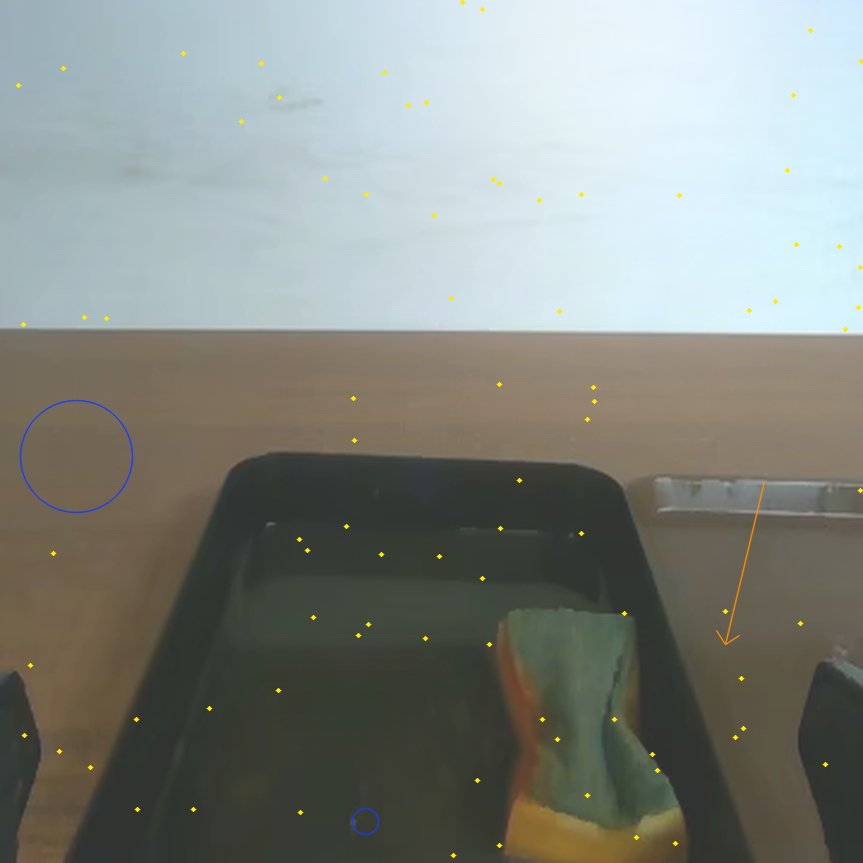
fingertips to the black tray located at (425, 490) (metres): 0.297
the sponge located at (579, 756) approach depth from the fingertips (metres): 0.111
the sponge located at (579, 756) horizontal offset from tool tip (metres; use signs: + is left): -0.051
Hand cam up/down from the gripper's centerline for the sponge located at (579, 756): down
